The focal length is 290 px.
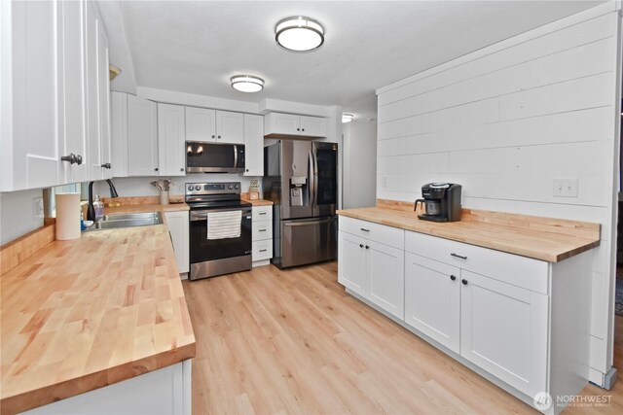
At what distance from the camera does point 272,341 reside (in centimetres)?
223

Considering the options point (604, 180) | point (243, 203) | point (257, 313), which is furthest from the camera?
point (243, 203)

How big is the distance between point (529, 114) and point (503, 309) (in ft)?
4.48

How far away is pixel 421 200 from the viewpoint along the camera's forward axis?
2447 millimetres

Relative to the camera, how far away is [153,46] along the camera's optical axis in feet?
7.57

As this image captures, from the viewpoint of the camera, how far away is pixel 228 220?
3.55m

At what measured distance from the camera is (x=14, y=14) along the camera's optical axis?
0.61 m

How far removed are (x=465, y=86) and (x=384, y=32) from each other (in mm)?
880

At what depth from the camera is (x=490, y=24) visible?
78.4 inches

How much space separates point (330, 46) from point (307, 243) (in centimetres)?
243

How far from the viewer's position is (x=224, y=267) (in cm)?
363

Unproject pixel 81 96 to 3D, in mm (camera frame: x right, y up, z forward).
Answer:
(-878, 423, 1125)

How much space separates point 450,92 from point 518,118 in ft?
2.14

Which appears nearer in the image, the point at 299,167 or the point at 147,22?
the point at 147,22

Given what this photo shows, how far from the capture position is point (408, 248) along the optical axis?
227 centimetres

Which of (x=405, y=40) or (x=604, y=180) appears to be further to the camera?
(x=405, y=40)

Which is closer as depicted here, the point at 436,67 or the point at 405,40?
the point at 405,40

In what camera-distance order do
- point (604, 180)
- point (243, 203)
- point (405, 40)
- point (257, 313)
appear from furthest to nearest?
point (243, 203) > point (257, 313) > point (405, 40) > point (604, 180)

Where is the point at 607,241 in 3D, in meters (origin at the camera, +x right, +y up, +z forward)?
(1.72, -0.20, 1.71)

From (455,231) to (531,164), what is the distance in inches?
29.0

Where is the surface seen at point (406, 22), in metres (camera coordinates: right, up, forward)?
(0.64, 1.24, 1.97)

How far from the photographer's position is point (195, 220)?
339cm

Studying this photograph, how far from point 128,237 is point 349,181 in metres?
4.69
